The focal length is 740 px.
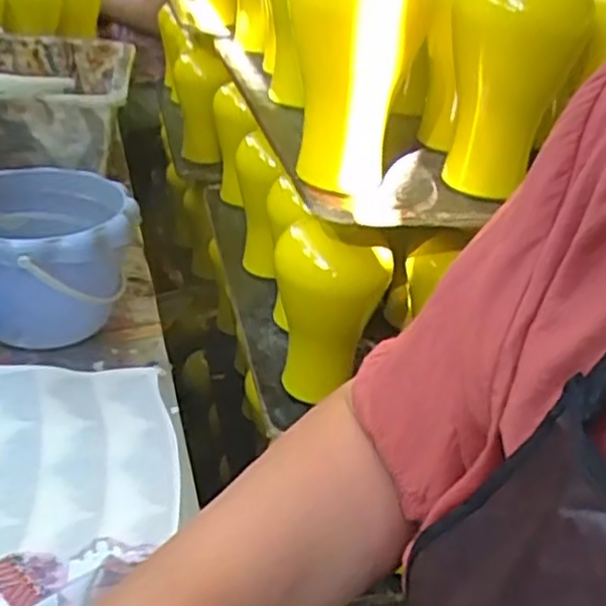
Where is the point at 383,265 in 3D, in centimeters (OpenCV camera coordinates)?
(6.9, -3.2, 63.3)

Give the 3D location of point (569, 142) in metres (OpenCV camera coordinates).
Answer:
(0.093, -0.056, 0.257)

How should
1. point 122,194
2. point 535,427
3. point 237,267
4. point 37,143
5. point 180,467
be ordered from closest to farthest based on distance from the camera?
point 535,427, point 180,467, point 122,194, point 37,143, point 237,267

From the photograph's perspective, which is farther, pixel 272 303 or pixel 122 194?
pixel 272 303

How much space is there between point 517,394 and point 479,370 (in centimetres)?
2.2

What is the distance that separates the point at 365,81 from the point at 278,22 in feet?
0.938

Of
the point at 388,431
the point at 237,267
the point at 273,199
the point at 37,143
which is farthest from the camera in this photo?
the point at 237,267

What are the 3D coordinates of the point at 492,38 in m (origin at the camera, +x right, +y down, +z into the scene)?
(0.140, -0.195, 0.539)

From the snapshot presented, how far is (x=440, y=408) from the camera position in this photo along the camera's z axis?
0.316 m

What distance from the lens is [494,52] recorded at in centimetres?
54.4

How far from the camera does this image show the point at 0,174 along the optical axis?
2.142 feet

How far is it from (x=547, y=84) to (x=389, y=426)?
333 millimetres

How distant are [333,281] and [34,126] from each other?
41.1cm

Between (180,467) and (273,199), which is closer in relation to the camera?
(180,467)

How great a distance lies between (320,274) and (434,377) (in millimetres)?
318

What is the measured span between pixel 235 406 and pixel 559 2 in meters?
0.821

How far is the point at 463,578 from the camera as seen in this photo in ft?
0.815

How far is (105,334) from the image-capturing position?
0.656m

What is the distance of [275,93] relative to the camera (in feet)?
2.603

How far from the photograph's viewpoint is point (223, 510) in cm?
33.0

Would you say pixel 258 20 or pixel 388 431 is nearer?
pixel 388 431

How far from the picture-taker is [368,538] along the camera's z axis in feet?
1.146

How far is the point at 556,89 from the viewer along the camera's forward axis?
554mm
